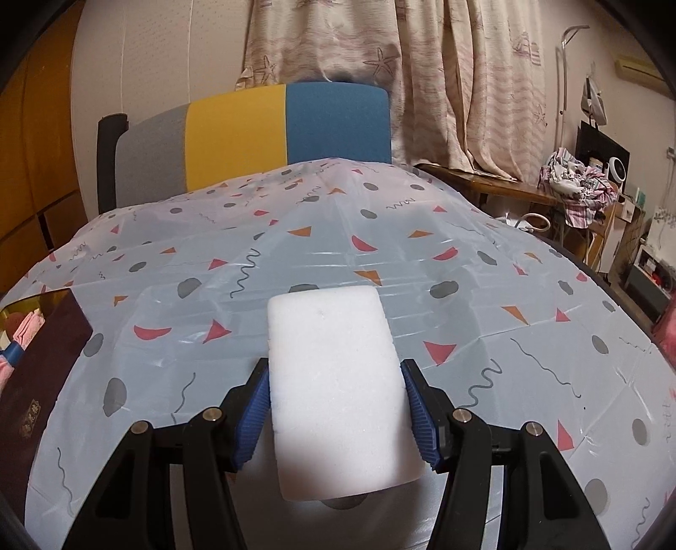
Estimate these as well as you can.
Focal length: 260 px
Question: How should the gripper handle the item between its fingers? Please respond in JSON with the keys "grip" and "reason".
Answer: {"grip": "Hold it by its two sides with light, even pressure", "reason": "The white block looks soft and could be compressed or dented by excessive force"}

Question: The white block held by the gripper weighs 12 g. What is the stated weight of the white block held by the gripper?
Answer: 12 g

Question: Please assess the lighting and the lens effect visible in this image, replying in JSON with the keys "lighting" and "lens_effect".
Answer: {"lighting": "Moderate indoor lighting, with the held block appearing very bright", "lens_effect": "Wide-angle view with dark, rounded corners"}

Question: Estimate the camera's range to the surface at (386, 169). [inches] Number only.
Answer: 22.6

Question: Quick sanity check: the point @ (465, 305) more than 20in out from the camera?
Answer: no

Question: Depth to the surface at (385, 78), please. [inches] Number only.
Answer: 29.7

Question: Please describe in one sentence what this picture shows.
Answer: A black gripper with blue finger pads holds a white, sponge-like block above a surface covered with a pale, patterned plastic sheet, with a multicoloured headboard, patterned curtains and a cluttered corner of the room behind it.

Question: How far off is the white sponge @ (334, 394) from whoever took this picture, in inches? Number only.
Answer: 3.9

